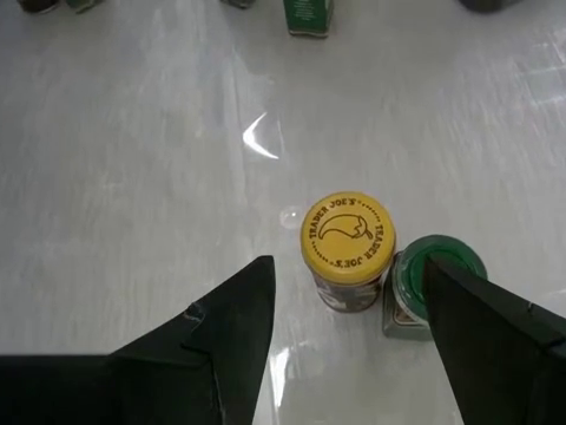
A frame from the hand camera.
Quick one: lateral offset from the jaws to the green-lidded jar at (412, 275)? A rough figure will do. right by 3 cm
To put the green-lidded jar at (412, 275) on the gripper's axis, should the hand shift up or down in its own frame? down
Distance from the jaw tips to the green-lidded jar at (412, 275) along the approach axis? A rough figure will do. approx. 7 cm
